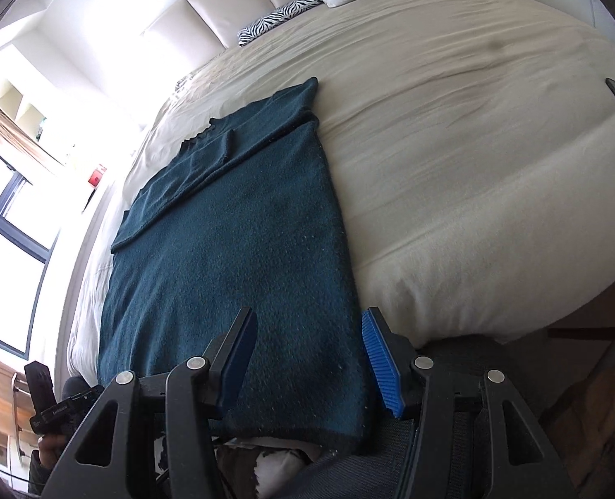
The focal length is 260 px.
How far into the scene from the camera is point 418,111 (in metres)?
0.22

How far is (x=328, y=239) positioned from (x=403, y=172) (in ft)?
0.29

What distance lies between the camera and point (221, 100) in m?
0.56

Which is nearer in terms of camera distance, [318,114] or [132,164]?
[318,114]

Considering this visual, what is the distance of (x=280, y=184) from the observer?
275 mm

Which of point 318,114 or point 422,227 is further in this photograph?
point 318,114

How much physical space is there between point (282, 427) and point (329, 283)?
11.3cm

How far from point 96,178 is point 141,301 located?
7.658ft

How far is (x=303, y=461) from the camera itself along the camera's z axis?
186 millimetres

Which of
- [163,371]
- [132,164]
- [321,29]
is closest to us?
[163,371]

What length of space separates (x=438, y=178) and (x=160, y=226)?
1.332 feet

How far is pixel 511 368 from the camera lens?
0.11 metres

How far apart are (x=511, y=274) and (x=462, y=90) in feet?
0.72

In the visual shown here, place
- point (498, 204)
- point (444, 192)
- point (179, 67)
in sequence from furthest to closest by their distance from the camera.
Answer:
point (179, 67) > point (444, 192) > point (498, 204)

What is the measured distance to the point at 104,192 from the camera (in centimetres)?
127.5

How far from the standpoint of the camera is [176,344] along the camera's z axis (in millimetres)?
238

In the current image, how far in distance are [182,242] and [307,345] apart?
0.24 metres

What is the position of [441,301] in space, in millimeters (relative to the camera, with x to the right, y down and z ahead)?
(84, 33, 143)

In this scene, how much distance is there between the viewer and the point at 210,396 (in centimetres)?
6.3

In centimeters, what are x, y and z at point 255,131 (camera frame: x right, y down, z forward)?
(-8.1, -18.3, 36.0)

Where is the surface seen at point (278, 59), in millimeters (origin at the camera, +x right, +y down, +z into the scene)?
(-78, -500, 534)

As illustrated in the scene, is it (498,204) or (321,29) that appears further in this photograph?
(321,29)

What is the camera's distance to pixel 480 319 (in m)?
0.13
